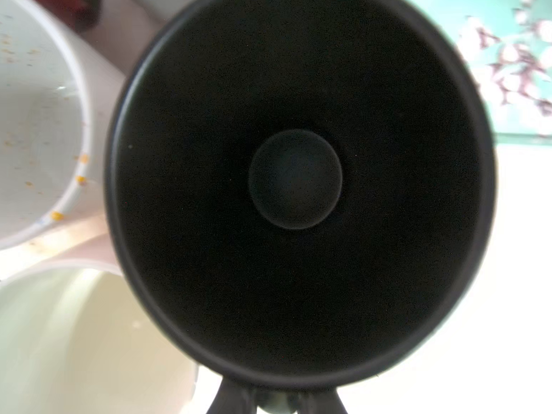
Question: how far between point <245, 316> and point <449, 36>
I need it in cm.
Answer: 24.6 cm

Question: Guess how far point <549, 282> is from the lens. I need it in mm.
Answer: 244 mm

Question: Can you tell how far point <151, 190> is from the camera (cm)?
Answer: 7.4 cm

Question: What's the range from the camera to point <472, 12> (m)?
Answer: 0.189 m

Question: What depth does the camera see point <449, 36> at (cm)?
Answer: 19.0 cm

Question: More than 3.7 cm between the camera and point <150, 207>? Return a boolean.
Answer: true

